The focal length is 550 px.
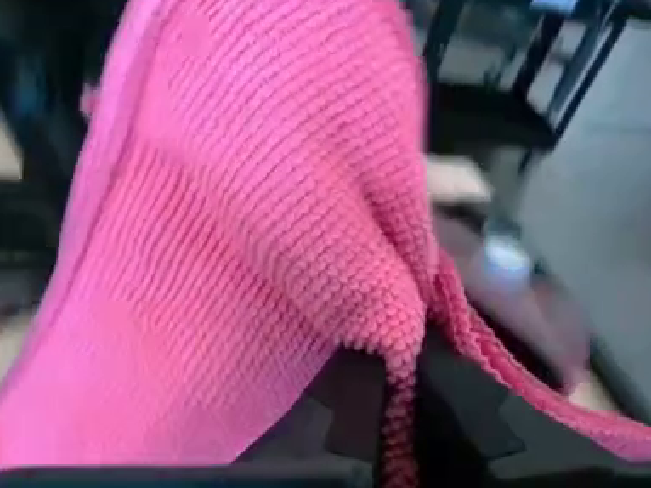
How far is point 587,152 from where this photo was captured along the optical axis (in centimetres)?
316.0

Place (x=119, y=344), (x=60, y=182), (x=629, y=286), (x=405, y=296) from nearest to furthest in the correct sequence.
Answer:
(x=405, y=296), (x=119, y=344), (x=60, y=182), (x=629, y=286)

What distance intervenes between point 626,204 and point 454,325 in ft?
10.347

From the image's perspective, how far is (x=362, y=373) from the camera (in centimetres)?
7.9

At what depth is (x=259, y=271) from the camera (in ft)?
0.350

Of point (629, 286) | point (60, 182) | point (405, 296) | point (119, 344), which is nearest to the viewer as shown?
point (405, 296)

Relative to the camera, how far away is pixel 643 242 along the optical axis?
2.615m

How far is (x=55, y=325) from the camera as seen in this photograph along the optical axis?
11.6 centimetres

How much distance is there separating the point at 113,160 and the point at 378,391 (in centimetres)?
7.1

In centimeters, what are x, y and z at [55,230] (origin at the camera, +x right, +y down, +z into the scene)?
(-7.0, -0.3, 14.4)

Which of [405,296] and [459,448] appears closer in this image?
[459,448]

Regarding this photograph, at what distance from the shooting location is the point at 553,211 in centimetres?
261.5

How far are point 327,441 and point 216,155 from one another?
0.061 metres

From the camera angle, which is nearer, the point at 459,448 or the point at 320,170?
the point at 459,448

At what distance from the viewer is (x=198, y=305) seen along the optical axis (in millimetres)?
111

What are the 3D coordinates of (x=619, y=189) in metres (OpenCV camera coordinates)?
(1.596, -0.294, 2.929)

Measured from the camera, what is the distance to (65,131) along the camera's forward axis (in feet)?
0.492

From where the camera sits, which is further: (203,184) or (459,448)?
(203,184)

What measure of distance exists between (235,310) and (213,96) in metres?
0.041

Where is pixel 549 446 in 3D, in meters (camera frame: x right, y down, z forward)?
(0.025, 0.022, 0.060)

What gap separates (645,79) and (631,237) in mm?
2206

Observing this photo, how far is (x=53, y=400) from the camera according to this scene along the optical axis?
117mm

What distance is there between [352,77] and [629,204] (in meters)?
3.178
